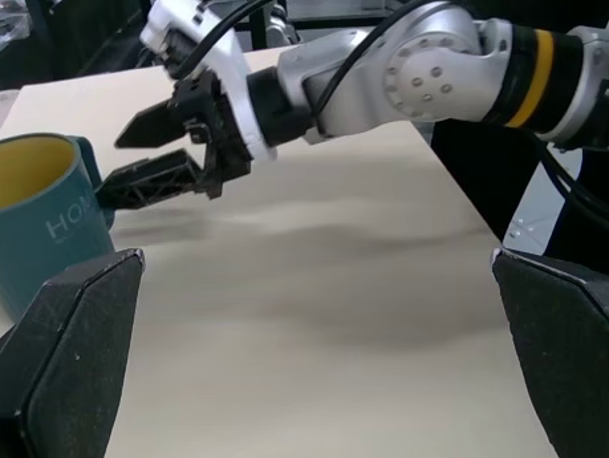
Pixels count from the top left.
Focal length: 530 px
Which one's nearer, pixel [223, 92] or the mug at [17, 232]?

the mug at [17, 232]

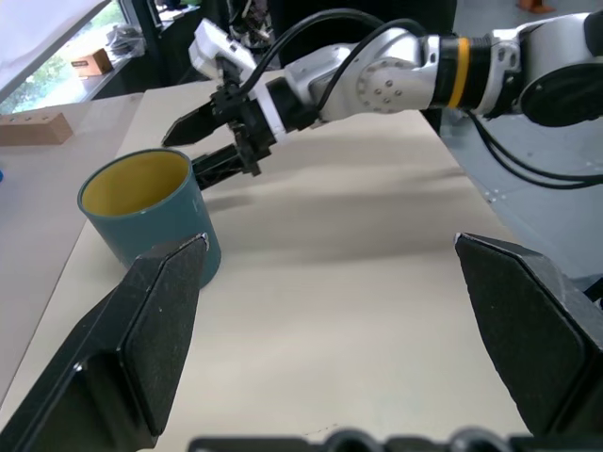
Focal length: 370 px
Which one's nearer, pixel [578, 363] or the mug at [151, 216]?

pixel [578, 363]

